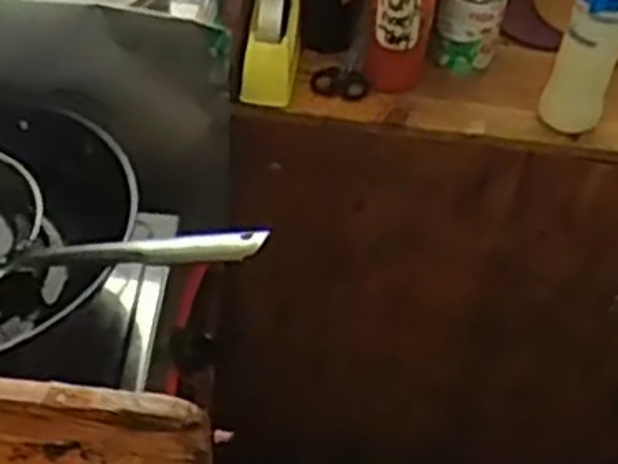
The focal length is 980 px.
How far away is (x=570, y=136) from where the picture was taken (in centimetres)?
111.8

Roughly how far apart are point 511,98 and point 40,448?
72.6cm

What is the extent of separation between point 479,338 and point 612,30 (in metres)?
0.479

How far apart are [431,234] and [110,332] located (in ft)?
1.436

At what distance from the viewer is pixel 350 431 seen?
4.754 ft

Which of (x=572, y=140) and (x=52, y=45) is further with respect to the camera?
(x=572, y=140)

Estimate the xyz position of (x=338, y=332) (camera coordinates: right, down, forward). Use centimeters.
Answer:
(4.1, 13.9, 135.3)

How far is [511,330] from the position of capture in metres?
1.314

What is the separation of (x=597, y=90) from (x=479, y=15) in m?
0.153

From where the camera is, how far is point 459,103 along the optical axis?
114.0 cm

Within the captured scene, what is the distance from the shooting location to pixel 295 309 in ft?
4.381

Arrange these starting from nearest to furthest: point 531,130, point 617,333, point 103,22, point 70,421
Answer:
point 70,421, point 103,22, point 531,130, point 617,333

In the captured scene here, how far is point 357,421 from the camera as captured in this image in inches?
56.62

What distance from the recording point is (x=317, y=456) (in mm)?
1471

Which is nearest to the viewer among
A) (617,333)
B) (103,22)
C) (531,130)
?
(103,22)

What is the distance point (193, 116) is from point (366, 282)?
389 millimetres

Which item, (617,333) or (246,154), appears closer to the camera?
(246,154)

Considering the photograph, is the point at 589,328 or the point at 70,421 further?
the point at 589,328

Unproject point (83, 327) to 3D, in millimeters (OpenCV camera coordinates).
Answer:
(-226, 96, 970)

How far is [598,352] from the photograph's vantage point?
1.314 m

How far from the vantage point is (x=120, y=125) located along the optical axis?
1017mm

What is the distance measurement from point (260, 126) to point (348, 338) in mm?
379

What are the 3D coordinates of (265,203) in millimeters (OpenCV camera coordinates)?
(-54, -36, 1217)
